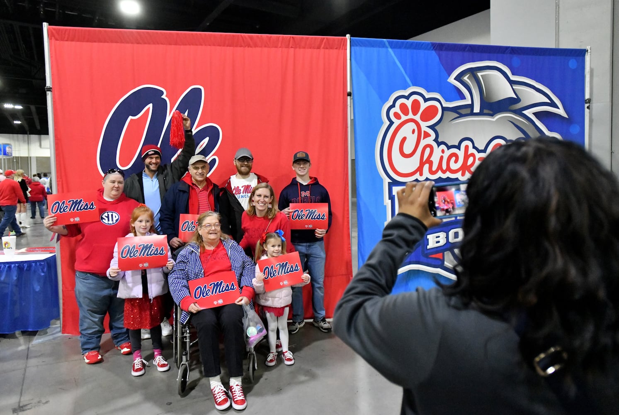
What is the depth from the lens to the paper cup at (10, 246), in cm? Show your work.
Opposite edges: (8, 236), (8, 255)
Physical span parallel to the image plane ≈ 18.2 cm
Span in the image = 255 - 236 = 19 px
Focal length ≈ 400 px
Depth = focal length · physical span / span in the image = 400 · 18.2 / 19 = 383.2 cm
